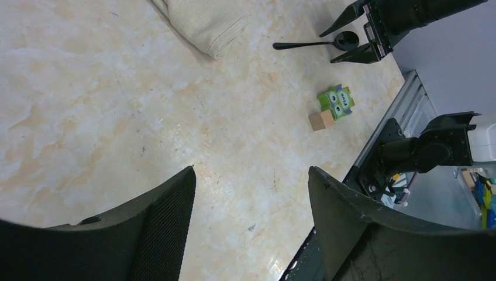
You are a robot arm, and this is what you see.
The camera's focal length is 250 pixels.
Query: Approach-axis distance from fingertips to the black spoon seen at 310,44, please.
Result: 31.9 cm
Query: how much do we shift the wrist sideways to center the fingers on the black spoon seen at 310,44
Result: 9.8 cm to the right
